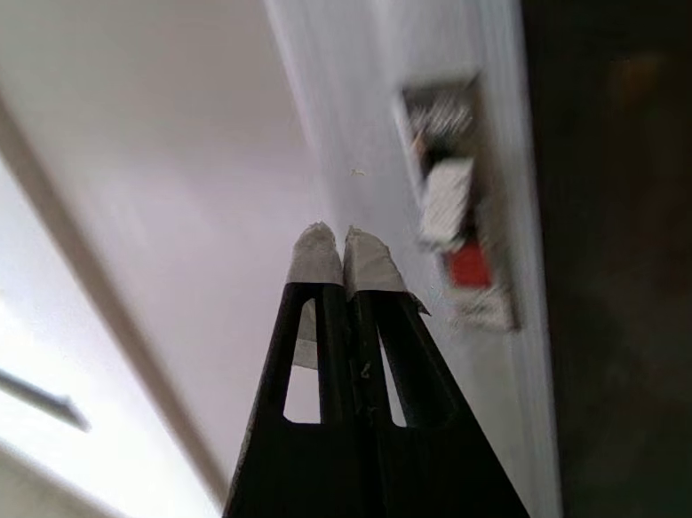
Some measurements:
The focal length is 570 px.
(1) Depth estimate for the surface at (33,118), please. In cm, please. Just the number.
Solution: 66.4
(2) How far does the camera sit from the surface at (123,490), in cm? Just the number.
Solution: 146.9
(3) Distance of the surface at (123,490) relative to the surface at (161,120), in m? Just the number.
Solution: 1.254
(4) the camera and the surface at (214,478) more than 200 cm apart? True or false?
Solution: false
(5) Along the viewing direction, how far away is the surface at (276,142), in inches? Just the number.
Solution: 19.4
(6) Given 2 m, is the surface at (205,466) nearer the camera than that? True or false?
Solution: true
